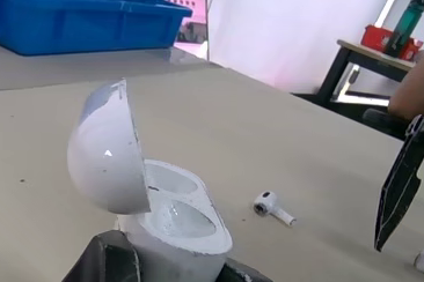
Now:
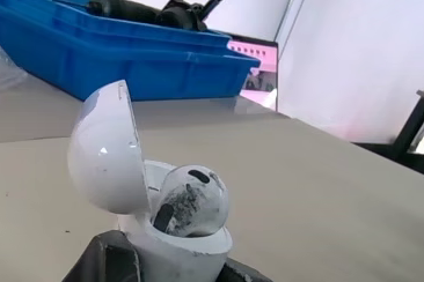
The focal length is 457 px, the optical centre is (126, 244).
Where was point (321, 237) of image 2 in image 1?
[259, 175]
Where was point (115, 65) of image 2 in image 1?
[48, 15]
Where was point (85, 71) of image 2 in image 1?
[18, 21]
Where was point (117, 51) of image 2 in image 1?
[50, 0]
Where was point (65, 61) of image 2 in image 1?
out of view
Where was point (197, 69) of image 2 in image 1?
[131, 19]
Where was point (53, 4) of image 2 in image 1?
out of view
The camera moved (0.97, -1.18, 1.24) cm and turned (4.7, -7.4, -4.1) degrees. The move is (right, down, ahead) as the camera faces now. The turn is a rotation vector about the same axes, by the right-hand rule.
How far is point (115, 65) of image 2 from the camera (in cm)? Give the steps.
In image 1: (48, 15)
Lens distortion: small
Corrected for the turn = (48, 15) rotated by (-4.7, 7.4, 4.1) degrees = (124, 60)
Shift in x = 124 - 115 = 9 px, too small to triangulate
Depth by eye: about 48.2 cm
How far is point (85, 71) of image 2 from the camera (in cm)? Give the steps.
In image 1: (18, 21)
Lens distortion: small
Corrected for the turn = (18, 21) rotated by (-4.7, 7.4, 4.1) degrees = (95, 65)
Shift in x = 95 - 85 = 10 px
Pixels from centre = 95 - 126 = -31 px
Depth = (focal length * move right - pixels from centre * move ahead) / shift = (457 * 0.97 - (-31) * 1.24) / 10 = (443.29 - (-38.44)) / 10 = 481.73 / 10 = 48.2 cm
